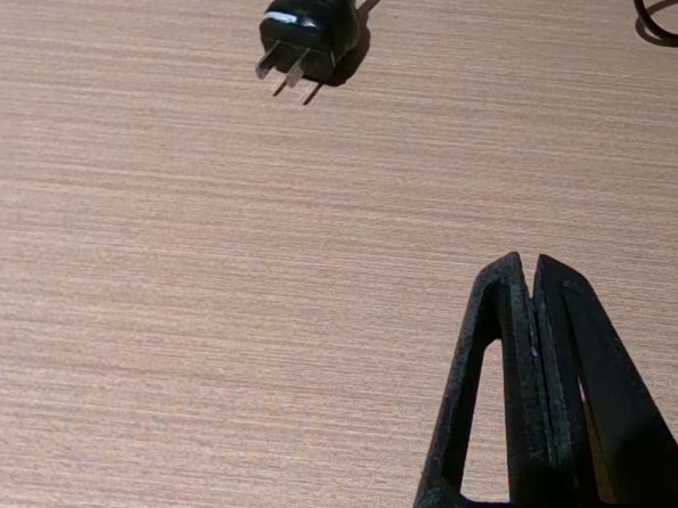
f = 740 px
Between pixel (201,467) and pixel (279,283), the lens is nearest to pixel (201,467).
In camera coordinates, pixel (39,56) has a depth of 31.9 cm.
From the lens, pixel (366,245) is about 24.4 cm away.
From the viewpoint of this photo, pixel (197,259) is 24.8 cm away.
Between pixel (463,252) and pixel (613,18), the greater distance from the camera belongs to pixel (613,18).
distance from pixel (613,18) to pixel (463,252) is roughly 14.6 cm
From pixel (279,283) to pixel (366,245) it is 3.0 cm.
